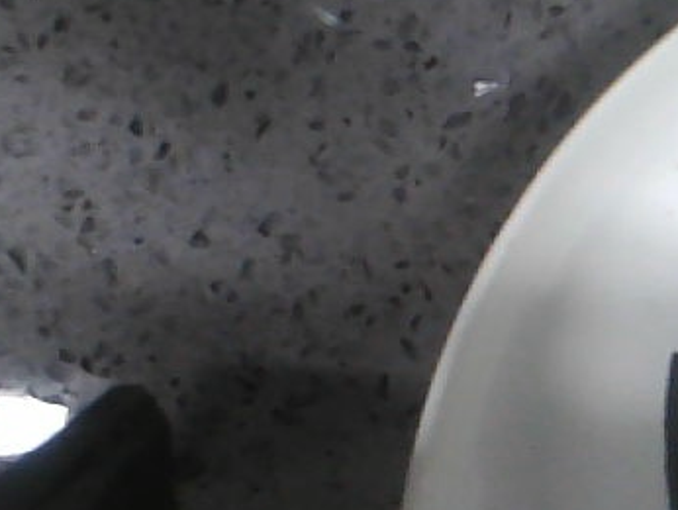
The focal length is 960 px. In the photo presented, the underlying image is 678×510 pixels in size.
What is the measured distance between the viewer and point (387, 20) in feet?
0.437

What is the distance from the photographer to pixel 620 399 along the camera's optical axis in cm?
13.4

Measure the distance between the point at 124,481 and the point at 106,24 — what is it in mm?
63

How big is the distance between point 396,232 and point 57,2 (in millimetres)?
55

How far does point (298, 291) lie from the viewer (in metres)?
0.133

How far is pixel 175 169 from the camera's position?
0.132 m

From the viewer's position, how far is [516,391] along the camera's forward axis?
0.433 feet

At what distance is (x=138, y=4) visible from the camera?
13.2cm

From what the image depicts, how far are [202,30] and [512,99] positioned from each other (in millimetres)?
44

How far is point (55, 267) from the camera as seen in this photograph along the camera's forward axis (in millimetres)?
132

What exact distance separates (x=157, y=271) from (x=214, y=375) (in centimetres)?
1.6

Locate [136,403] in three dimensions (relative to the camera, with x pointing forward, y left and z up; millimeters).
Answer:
(114, 23, -17)

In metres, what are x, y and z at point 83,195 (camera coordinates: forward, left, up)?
(0.132, 0.034, 0.008)

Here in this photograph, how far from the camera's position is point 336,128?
0.437 feet

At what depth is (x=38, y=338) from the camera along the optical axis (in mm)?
132

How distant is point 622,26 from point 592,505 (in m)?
0.068

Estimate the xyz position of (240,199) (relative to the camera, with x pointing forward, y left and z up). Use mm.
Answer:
(133, 13, 8)

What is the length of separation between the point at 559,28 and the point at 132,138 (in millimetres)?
61
